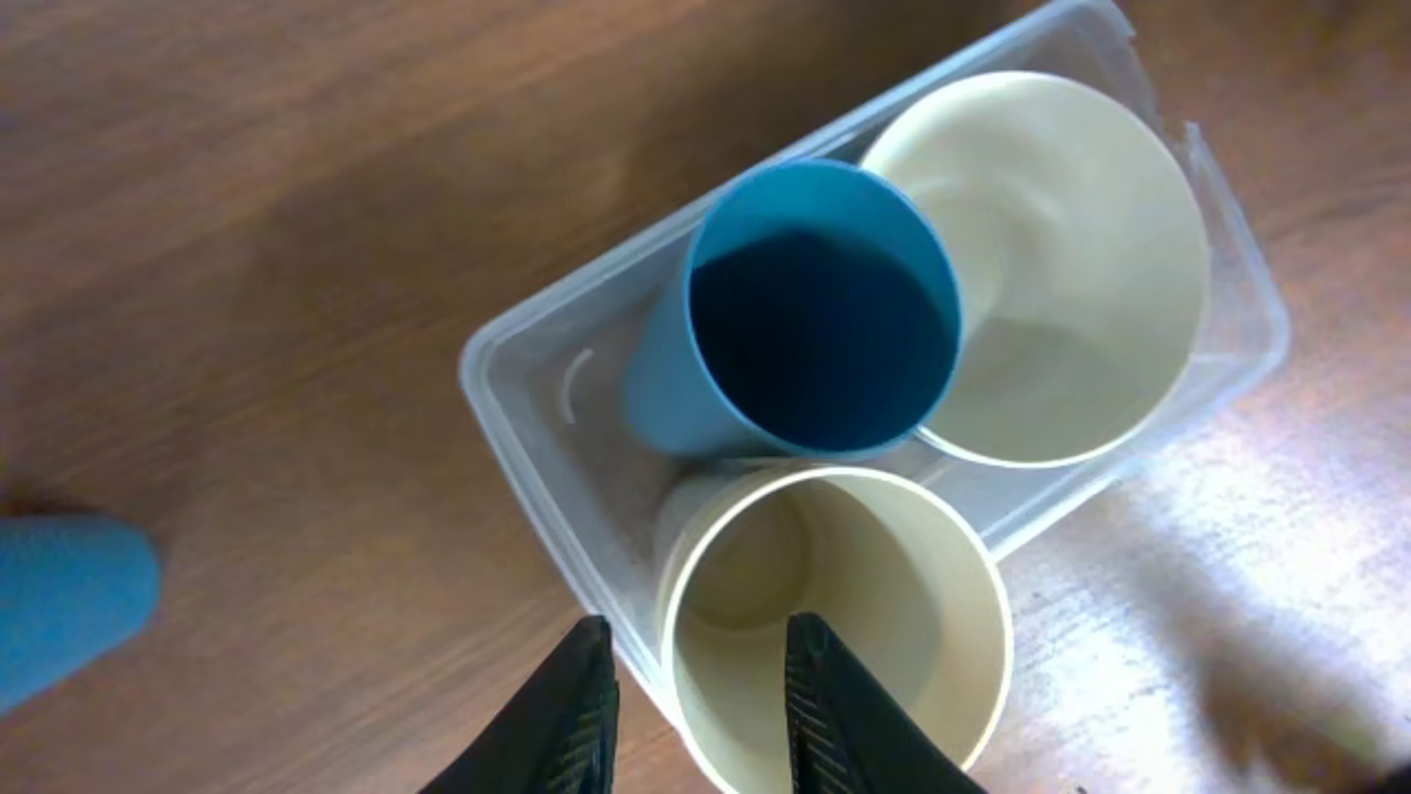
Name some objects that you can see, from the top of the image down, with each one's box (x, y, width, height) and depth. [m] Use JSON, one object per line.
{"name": "clear plastic bin", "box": [461, 0, 829, 719], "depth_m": 0.371}
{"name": "white plastic cup", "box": [862, 73, 348, 395], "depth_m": 0.350}

